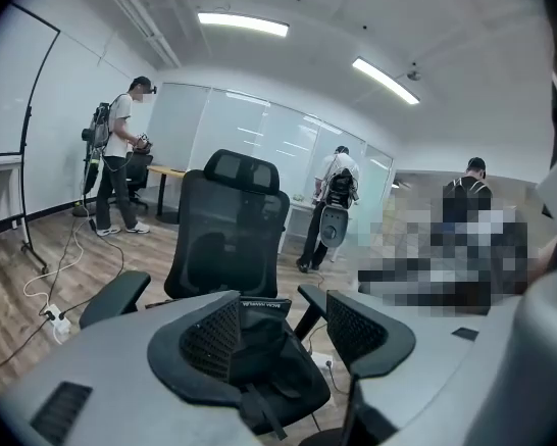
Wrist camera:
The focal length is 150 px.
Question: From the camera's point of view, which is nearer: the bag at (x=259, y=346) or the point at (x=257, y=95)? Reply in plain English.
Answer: Should be the bag at (x=259, y=346).

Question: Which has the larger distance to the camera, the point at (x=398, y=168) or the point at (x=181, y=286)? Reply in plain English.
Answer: That would be the point at (x=398, y=168).

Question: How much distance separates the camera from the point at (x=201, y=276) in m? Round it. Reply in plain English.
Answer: About 0.6 m from the camera.

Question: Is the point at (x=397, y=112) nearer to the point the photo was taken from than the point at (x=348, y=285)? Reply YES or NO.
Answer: NO

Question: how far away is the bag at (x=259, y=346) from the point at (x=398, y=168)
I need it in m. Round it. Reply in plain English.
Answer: About 4.6 m apart.

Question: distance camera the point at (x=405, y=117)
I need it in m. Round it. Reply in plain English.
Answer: Looks like 2.8 m.

